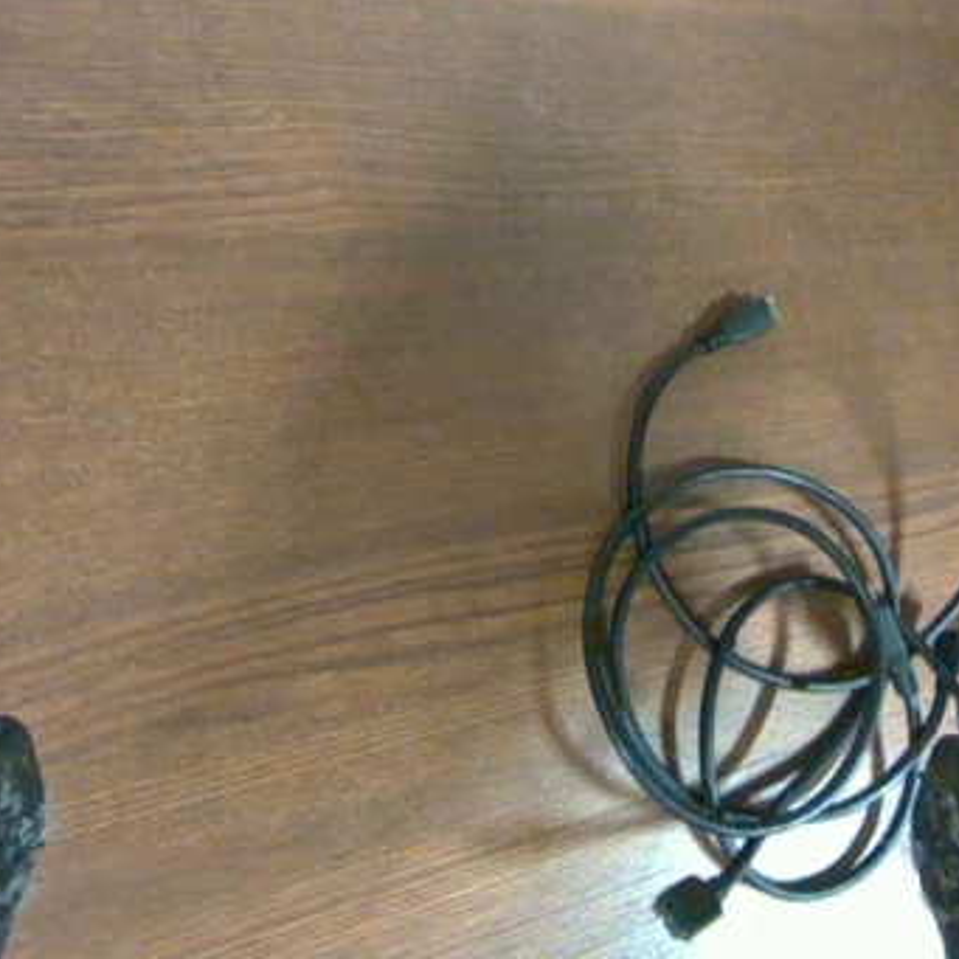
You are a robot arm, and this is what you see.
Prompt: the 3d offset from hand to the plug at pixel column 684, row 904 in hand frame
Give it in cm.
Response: right 5.9, down 17.8, forward 12.2

